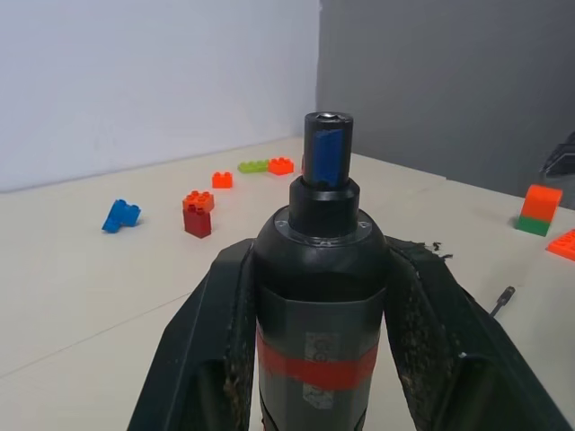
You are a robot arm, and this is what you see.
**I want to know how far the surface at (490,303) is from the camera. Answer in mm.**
298 mm.

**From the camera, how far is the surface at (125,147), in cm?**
60.4 cm.

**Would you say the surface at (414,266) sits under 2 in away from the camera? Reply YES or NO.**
NO.

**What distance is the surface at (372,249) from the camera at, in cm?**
8.0 cm.

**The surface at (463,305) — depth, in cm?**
6.6 cm.

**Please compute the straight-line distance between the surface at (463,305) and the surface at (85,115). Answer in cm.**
61.9 cm.

